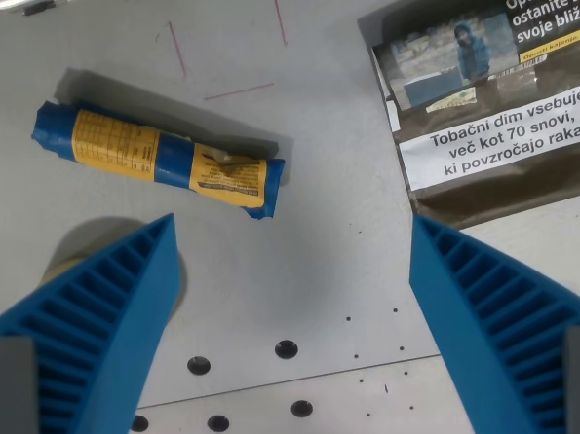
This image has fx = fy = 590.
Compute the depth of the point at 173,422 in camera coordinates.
19.3 inches
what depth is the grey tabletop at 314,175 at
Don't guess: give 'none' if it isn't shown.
15.7 inches
